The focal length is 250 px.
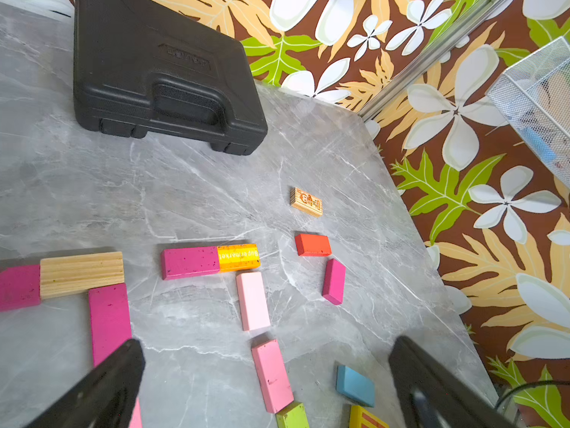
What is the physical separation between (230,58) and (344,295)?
1.279 ft

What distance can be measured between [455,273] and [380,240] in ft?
0.91

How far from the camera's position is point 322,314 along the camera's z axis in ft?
1.23

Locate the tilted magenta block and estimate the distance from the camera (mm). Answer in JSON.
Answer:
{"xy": [334, 281], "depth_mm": 396}

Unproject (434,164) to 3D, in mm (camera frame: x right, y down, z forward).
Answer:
(394, -124, 707)

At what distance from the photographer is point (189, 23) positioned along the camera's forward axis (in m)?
0.35

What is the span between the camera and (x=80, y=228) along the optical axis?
9.07 inches

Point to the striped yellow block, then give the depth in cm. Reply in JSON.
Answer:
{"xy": [364, 420], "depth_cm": 32.7}

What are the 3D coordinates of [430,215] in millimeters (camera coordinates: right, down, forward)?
(390, 4, 721)

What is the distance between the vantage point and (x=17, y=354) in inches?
6.91

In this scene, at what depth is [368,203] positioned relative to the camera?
0.59 m

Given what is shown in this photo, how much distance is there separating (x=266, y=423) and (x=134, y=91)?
35.4cm

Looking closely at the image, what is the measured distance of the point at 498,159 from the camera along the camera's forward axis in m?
0.61

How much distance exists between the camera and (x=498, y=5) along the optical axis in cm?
59.3

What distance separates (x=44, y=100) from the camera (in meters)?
0.26

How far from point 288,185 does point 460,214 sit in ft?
1.59

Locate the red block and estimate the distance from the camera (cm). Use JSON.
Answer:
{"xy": [313, 245], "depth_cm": 39.9}

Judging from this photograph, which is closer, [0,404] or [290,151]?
[0,404]

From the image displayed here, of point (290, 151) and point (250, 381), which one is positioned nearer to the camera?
point (250, 381)

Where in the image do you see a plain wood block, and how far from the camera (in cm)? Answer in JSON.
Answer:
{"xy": [81, 273], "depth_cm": 20.7}

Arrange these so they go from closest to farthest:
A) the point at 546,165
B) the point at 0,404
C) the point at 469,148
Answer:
the point at 0,404, the point at 546,165, the point at 469,148

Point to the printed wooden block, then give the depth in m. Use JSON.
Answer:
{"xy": [305, 200], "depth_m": 0.432}
